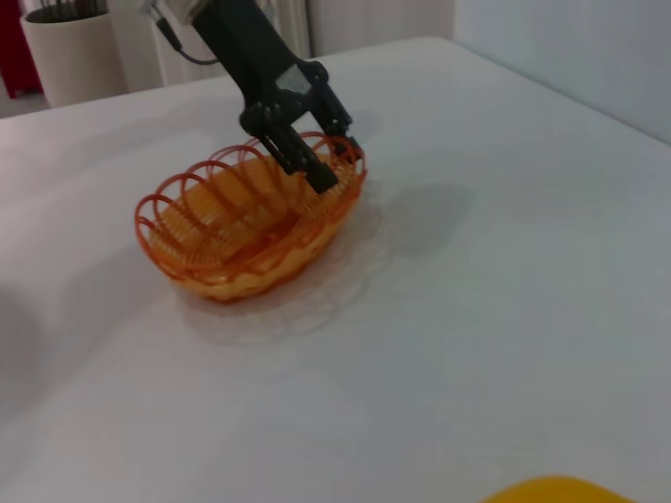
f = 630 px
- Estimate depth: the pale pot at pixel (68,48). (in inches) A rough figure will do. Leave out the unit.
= 71
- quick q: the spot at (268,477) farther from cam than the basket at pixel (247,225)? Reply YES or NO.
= NO
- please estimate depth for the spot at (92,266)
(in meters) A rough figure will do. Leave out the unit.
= 0.43
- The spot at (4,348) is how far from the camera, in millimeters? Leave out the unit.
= 368
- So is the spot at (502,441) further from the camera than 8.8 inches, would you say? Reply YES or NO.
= YES
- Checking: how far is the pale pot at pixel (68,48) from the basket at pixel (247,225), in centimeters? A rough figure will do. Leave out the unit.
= 162
